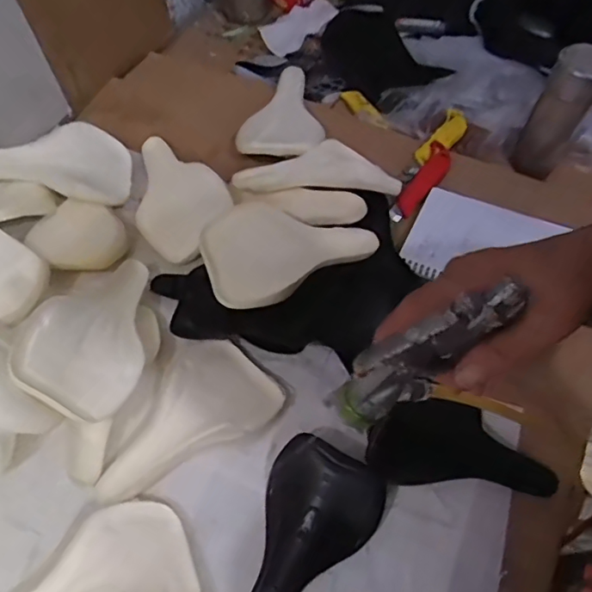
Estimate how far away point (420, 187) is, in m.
0.772
